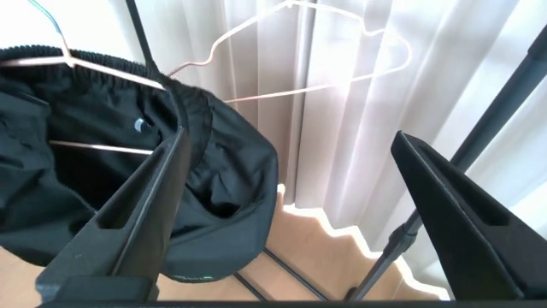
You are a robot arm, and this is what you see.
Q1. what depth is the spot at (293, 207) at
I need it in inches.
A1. 57.1 in

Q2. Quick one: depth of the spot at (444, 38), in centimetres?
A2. 59.0 cm

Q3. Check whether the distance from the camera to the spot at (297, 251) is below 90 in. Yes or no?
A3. yes

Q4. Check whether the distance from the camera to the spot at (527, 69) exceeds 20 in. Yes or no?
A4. no

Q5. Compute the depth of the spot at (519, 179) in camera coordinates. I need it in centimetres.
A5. 66.3 cm

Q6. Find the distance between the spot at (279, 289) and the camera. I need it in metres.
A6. 1.174 m

